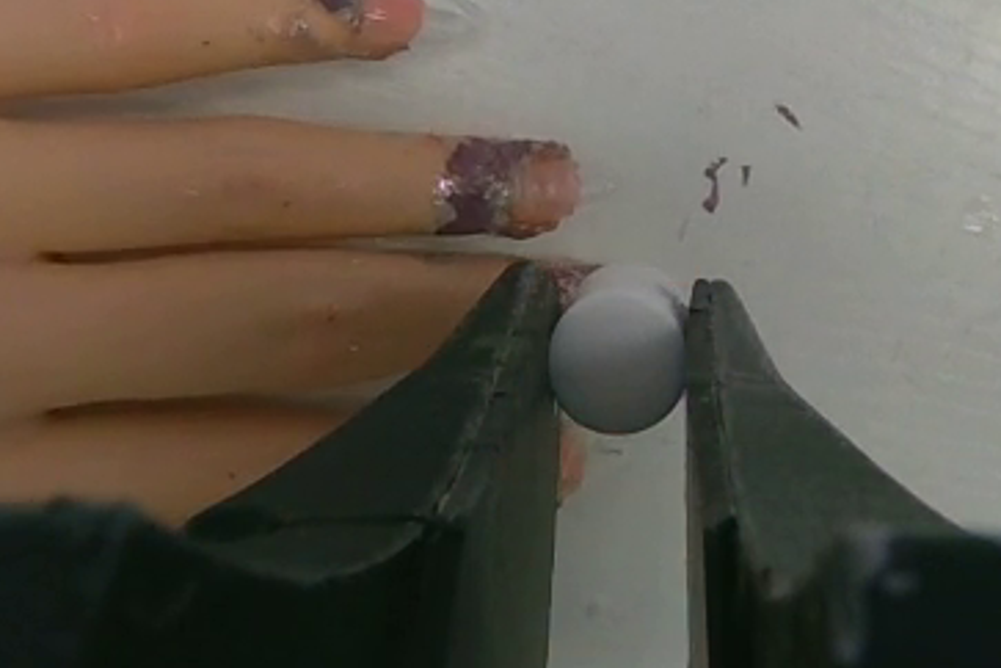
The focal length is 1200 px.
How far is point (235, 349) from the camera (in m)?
0.144
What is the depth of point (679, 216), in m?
0.186
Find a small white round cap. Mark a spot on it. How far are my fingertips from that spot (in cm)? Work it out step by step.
Where the fingertips would meet: pixel (624, 300), depth: about 14.9 cm
Small white round cap: pixel (619, 327), depth: about 12.8 cm
Forward = object depth - fingertip depth = 12.8 - 14.9 = -2.1 cm
Right of the fingertips: about 0.0 cm
Down from the fingertips: about 0.0 cm
Distance = sqrt(forward^2 + right^2 + down^2) = sqrt((-2.1)^2 + 0.0^2 + 0.0^2) = 2.1 cm
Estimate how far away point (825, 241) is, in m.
0.194
